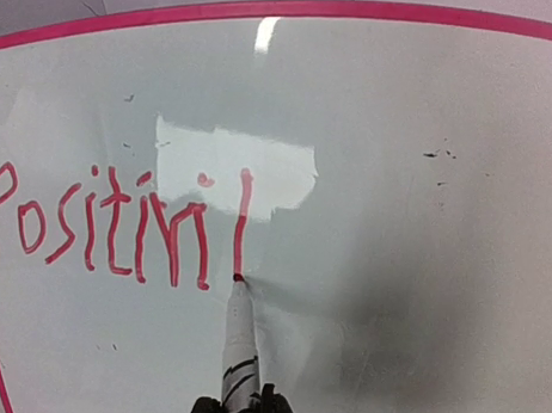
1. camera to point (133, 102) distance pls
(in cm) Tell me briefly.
Approximately 13.2 cm.
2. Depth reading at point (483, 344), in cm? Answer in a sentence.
I'd estimate 12.7 cm.
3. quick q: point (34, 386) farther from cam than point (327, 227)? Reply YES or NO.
YES
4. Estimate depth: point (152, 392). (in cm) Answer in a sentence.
I'd estimate 15.6 cm.
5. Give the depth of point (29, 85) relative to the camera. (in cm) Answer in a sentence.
It's 13.7 cm away.
